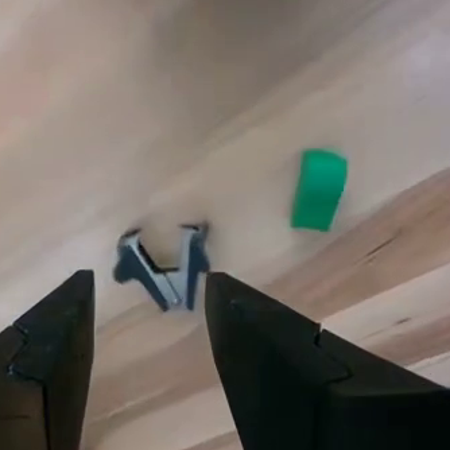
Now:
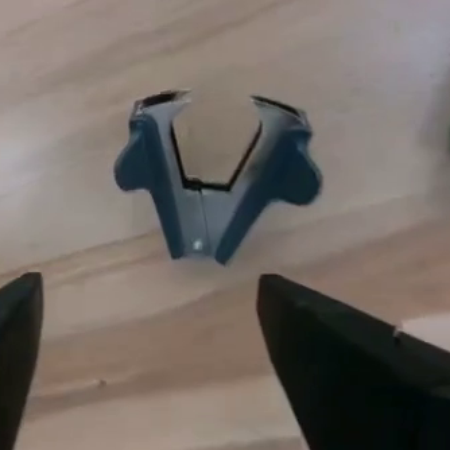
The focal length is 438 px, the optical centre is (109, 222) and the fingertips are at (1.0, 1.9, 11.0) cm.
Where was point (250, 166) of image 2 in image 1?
[184, 256]
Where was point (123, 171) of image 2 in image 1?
[118, 274]
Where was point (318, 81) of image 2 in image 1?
[214, 203]
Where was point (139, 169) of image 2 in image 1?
[128, 269]
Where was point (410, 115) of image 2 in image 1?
[267, 210]
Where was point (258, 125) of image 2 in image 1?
[182, 238]
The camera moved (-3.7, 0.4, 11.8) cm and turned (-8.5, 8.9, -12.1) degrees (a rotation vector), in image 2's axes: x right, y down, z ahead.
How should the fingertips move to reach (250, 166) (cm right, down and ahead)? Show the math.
Same point in image 1: (184, 256)
Lens distortion: small
Without the rotation = (184, 256) rotated by (8.5, -8.9, 12.1) degrees = (114, 199)
Disparity in x = 114 − 250 = -136 px
Pixels from centre = 114 − 109 = 5 px
Depth = (focal length × move right − pixels from centre × move ahead) ÷ disparity = (438 × (-3.7) − 5 × 11.8) ÷ (-136) = (-1620.6 − 59) ÷ (-136) = -1679.6 ÷ (-136) = 12.3 cm
Right of the camera = (x − centre x) × depth ÷ focal length = (250 − 109) × 12.3 ÷ 438 = 4.0 cm
Down from the camera = (y − centre y) × depth ÷ focal length = (166 − 222) × 12.3 ÷ 438 = -1.6 cm
Offset = (right, down, depth) − fingertips = (4.0, -1.6, 12.3) − (1.0, 1.9, 11.0) = (3.0, -3.5, 1.3) cm
Between the fingers? no
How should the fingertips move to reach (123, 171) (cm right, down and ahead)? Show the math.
Same point in image 1: (118, 274)
Lens distortion: small
Without the rotation = (118, 274) rotated by (8.5, -8.9, 12.1) degrees = (46, 203)
Disparity in x = 46 − 123 = -77 px
Pixels from centre = 46 − 109 = -63 px
Depth = (focal length × move right − pixels from centre × move ahead) ÷ disparity = (438 × (-3.7) − (-63) × 11.8) ÷ (-77) = (-1620.6 − (-743.4)) ÷ (-77) = -877.2 ÷ (-77) = 11.4 cm
Right of the camera = (x − centre x) × depth ÷ focal length = (123 − 109) × 11.4 ÷ 438 = 0.4 cm
Down from the camera = (y − centre y) × depth ÷ focal length = (171 − 222) × 11.4 ÷ 438 = -1.3 cm
Offset = (right, down, depth) − fingertips = (0.4, -1.3, 11.4) − (1.0, 1.9, 11.0) = (-0.6, -3.2, 0.4) cm
Between the fingers? no
